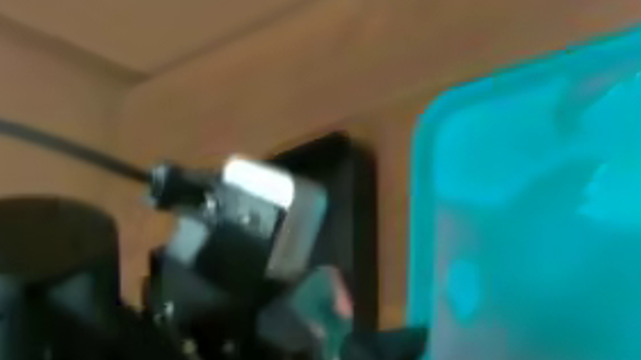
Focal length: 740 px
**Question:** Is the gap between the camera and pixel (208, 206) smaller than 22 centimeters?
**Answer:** no

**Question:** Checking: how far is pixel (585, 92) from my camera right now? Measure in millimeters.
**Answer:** roughly 591 millimeters

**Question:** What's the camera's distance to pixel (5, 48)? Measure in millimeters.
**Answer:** roughly 1052 millimeters

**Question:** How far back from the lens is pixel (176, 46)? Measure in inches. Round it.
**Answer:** roughly 41 inches

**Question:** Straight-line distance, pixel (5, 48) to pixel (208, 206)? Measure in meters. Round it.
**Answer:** roughly 0.85 meters

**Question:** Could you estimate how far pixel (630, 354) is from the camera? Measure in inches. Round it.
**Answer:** roughly 20 inches

